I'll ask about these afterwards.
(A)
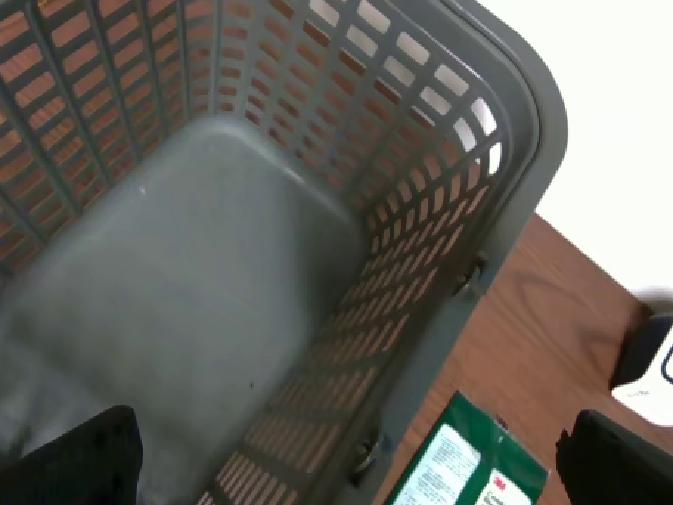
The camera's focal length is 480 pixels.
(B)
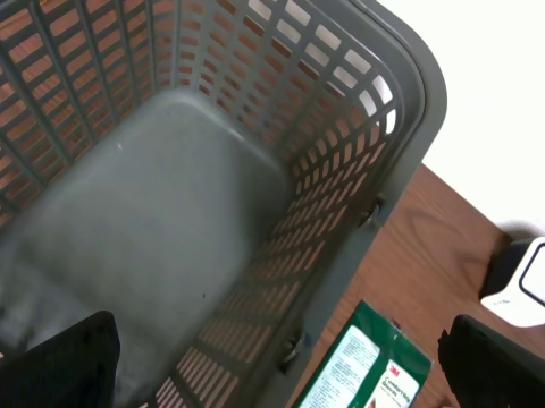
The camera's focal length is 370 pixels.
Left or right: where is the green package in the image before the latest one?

Right.

